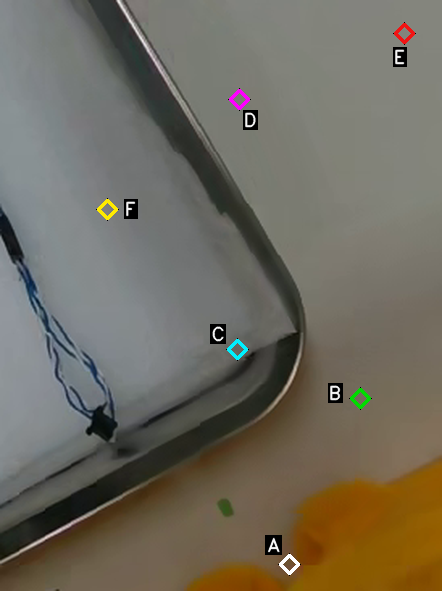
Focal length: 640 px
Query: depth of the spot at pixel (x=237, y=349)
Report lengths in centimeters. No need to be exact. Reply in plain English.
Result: The distance between the lens and the spot at pixel (x=237, y=349) is 25 centimeters.
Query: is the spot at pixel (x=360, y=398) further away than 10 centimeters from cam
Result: Yes
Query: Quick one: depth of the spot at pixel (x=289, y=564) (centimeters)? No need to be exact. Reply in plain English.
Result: The camera is separated from the spot at pixel (x=289, y=564) by 26 centimeters.
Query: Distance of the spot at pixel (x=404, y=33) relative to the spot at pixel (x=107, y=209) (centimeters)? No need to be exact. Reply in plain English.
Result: The spot at pixel (x=404, y=33) lies at a distance from the spot at pixel (x=107, y=209) of about 13 centimeters.
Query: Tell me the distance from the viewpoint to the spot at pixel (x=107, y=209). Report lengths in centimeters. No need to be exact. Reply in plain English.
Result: Along the camera's viewing axis, the spot at pixel (x=107, y=209) is 25 centimeters out.
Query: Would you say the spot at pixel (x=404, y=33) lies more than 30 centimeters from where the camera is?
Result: No
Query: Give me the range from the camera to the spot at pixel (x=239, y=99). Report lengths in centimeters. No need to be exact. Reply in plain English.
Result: Relative to the camera, the spot at pixel (x=239, y=99) sits at a depth of 24 centimeters.
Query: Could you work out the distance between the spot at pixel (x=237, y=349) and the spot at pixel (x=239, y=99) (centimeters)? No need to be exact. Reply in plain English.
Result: The vector from the spot at pixel (x=237, y=349) to the spot at pixel (x=239, y=99) has a length of 10 centimeters.
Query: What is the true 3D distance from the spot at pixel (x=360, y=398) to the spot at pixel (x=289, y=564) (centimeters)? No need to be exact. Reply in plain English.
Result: The distance separating the spot at pixel (x=360, y=398) and the spot at pixel (x=289, y=564) is roughly 8 centimeters.
